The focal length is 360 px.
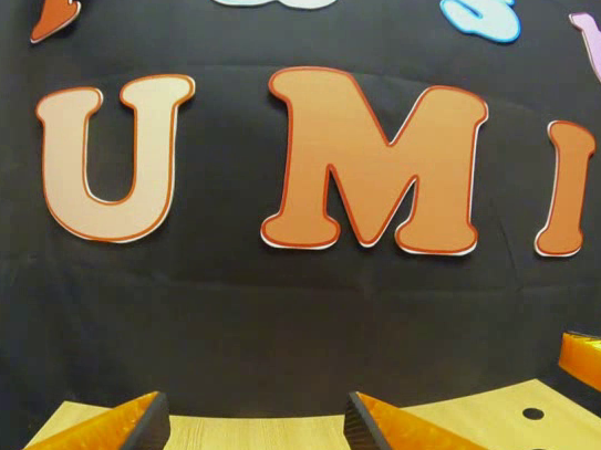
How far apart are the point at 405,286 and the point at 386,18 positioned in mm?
548

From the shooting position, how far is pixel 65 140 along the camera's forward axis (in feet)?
1.658

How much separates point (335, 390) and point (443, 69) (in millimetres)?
706

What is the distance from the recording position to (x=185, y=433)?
521 mm

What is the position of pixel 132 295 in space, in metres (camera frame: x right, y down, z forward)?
(-0.285, 0.135, 0.544)

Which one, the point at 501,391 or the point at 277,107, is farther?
the point at 501,391

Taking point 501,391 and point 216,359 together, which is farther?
point 501,391

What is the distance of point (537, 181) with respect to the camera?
22.85 inches

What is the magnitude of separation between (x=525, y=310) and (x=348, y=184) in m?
0.497

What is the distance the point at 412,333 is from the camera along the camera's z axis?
60.5 cm

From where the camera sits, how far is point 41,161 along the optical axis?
503 mm

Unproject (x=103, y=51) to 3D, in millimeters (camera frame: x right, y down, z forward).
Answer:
(-338, -368, 495)

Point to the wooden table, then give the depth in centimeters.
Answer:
(522,437), 47.6 centimeters

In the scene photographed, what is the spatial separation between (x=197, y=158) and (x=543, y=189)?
651 mm

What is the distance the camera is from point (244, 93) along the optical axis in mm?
527

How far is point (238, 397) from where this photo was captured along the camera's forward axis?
23.18 inches

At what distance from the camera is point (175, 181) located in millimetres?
530
